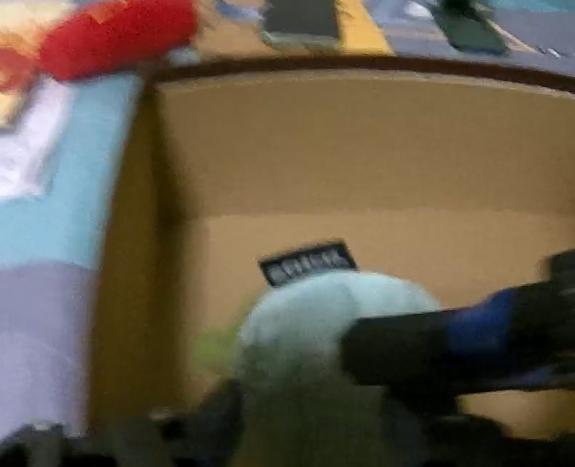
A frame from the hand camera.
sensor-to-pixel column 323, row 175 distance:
31 cm
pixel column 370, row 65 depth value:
27 cm
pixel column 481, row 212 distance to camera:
34 cm
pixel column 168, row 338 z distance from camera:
26 cm
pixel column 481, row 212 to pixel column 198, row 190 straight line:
18 cm
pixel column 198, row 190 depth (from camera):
30 cm
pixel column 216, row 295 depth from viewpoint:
28 cm
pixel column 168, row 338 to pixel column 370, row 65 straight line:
17 cm
